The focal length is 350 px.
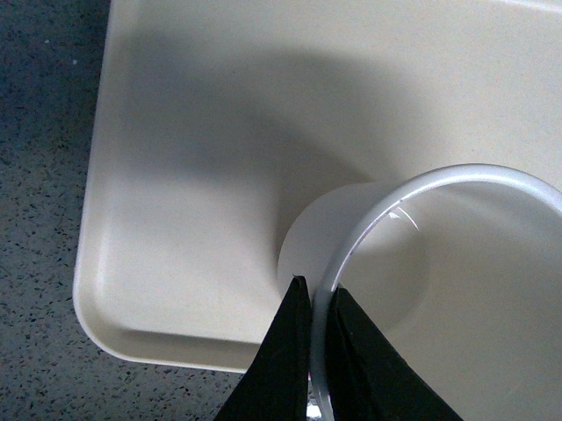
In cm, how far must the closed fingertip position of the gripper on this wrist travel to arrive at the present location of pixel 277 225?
7.8

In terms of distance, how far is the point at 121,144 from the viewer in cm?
17.2

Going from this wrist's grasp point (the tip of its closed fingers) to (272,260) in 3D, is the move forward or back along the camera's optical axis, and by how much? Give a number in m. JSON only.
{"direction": "forward", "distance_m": 0.075}

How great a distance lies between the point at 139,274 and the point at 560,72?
9.85 inches

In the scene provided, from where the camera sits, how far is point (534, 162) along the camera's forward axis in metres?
0.190

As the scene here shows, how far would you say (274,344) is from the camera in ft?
0.237

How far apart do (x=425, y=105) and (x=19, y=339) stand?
23.8 cm

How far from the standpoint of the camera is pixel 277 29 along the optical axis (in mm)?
181

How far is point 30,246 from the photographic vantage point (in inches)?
6.73

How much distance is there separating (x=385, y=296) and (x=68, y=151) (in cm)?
17.6

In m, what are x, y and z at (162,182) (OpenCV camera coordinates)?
(-0.059, -0.016, 0.174)

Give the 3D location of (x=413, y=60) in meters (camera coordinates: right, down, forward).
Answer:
(0.071, -0.083, 0.186)

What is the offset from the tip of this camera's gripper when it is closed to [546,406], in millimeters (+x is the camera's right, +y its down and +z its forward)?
(73, 38, 6)

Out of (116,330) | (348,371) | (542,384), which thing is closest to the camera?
(348,371)

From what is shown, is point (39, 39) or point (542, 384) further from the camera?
point (39, 39)

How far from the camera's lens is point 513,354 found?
12.2 cm

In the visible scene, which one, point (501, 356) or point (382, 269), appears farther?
point (382, 269)

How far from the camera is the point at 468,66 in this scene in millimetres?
188

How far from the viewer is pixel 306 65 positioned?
18.2 centimetres

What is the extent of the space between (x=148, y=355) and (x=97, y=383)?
0.111 ft

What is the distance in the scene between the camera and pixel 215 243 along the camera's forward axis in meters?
0.175

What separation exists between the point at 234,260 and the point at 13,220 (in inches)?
4.33

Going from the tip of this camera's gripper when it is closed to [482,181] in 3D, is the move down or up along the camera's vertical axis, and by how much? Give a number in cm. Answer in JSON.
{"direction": "up", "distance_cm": 3.0}

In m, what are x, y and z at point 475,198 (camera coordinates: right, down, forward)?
(0.067, -0.006, 0.120)

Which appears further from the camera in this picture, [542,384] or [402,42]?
[402,42]

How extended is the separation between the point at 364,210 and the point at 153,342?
5.31 inches

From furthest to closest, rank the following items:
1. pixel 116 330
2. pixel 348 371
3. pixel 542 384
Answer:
pixel 116 330 → pixel 542 384 → pixel 348 371
